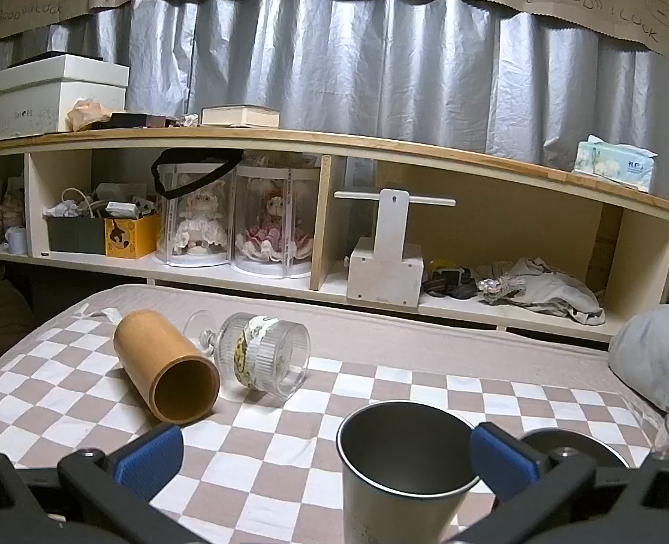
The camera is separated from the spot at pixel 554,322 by 30.7in.
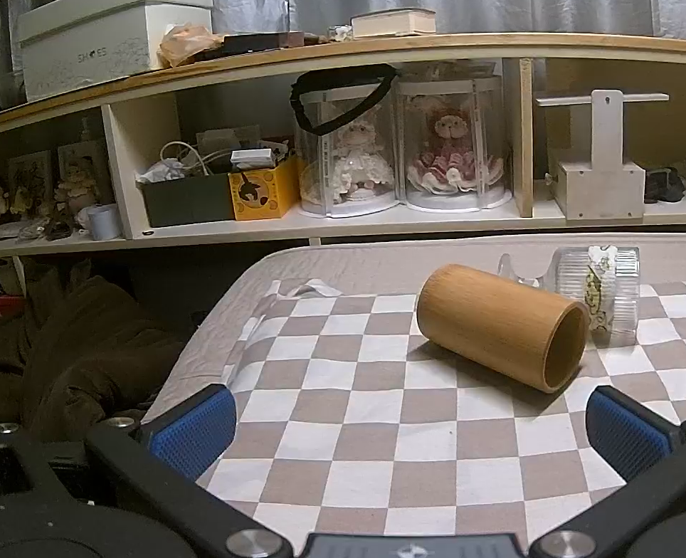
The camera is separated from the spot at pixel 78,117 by 43.4in.
